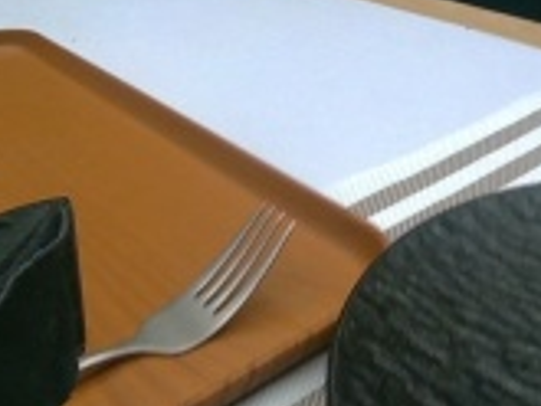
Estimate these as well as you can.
How far off is point (x=214, y=276) from whoever took this picture? Give it in cm. Round it. Answer in JSON.
=> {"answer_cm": 26}
I'm wondering how far point (x=391, y=145) is from point (x=522, y=96). Give it in cm. Round it. Answer in JSON.
=> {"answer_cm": 10}
Where along the depth axis is point (x=486, y=37), counting from the camera? Give it in cm. Round it. Answer in JSON.
=> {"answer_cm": 47}
